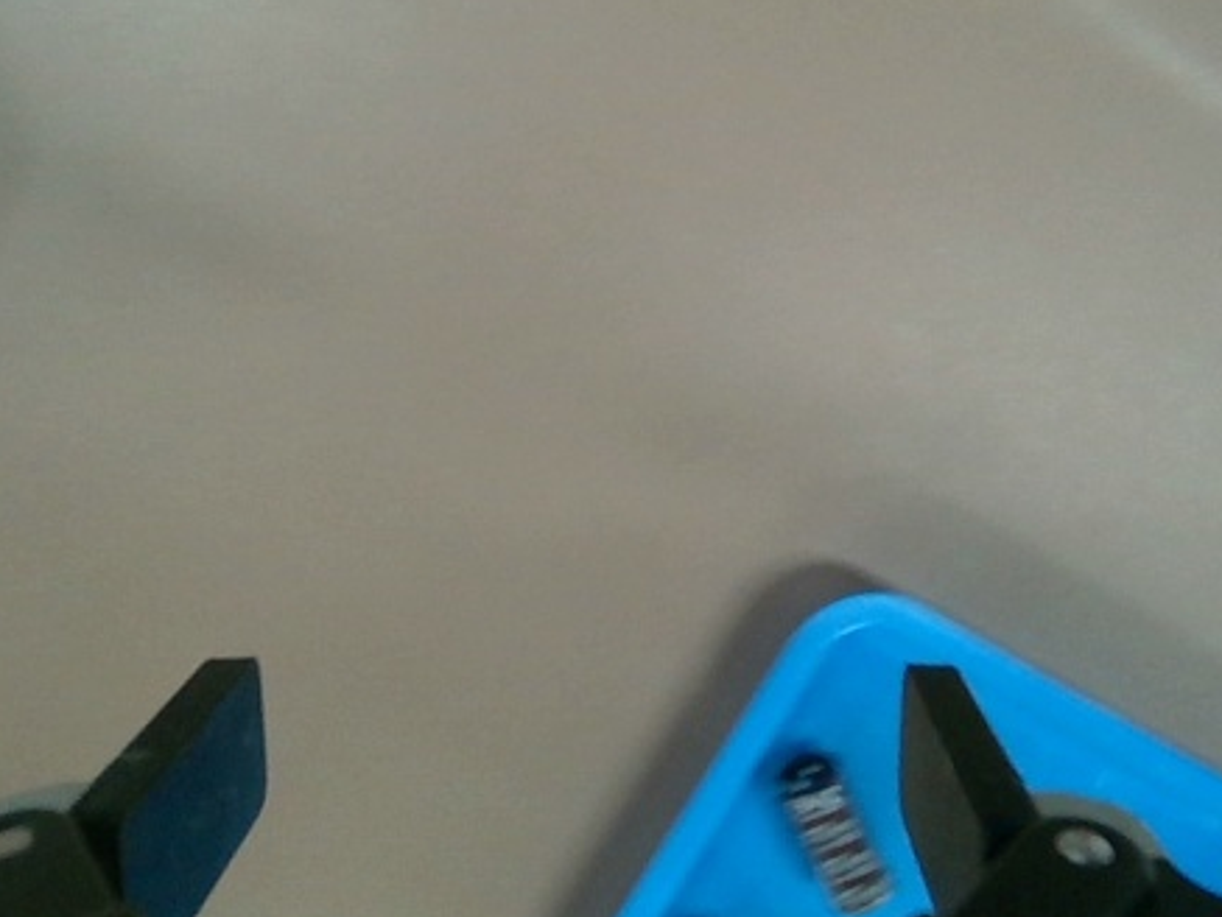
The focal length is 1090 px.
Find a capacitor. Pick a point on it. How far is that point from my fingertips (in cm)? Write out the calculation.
Where the fingertips would meet: at (581, 720), depth ≈ 16.4 cm
Capacitor: at (823, 840), depth ≈ 44.3 cm
Forward = object depth − fingertip depth = 44.3 − 16.4 = 27.9 cm
Right of the fingertips ≈ 8.2 cm
Down from the fingertips ≈ 15.5 cm
Distance = √(forward² + right² + down²) = √(27.9² + 8.2² + 15.5²) = 33.0 cm
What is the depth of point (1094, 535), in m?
0.472
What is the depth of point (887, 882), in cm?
45.6
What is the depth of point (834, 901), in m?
0.447
